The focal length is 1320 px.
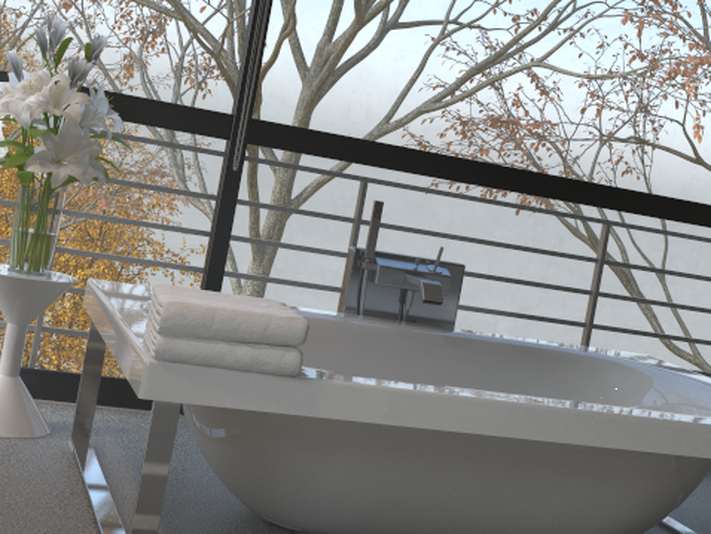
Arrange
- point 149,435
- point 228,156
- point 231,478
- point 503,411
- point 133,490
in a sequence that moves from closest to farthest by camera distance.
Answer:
point 149,435 → point 503,411 → point 231,478 → point 133,490 → point 228,156

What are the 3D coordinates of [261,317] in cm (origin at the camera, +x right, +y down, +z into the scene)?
(-20, 11, 285)

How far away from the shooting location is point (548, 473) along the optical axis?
3378 mm

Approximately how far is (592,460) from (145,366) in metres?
1.23

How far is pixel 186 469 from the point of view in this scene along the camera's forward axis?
4027 millimetres

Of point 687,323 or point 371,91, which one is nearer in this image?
point 371,91

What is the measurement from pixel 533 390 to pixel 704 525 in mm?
758

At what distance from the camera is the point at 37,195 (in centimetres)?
407

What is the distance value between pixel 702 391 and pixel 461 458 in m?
1.09

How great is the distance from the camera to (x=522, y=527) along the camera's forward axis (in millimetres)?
3486

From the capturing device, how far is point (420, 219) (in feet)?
21.3

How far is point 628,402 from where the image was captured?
4.21m

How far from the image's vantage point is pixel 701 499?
15.8 ft

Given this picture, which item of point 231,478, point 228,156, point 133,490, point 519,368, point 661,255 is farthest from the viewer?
point 661,255

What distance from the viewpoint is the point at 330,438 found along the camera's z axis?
320 cm

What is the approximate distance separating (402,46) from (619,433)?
3738 mm

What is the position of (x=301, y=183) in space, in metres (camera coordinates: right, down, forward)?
(-0.26, -0.40, 6.38)

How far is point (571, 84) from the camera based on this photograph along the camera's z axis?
268 inches

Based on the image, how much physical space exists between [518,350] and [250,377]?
1.63m

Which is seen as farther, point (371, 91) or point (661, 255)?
point (661, 255)

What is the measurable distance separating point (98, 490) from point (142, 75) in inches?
686

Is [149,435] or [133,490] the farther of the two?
[133,490]

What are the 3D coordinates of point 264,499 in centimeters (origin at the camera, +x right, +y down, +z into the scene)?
(-23, 58, 338)
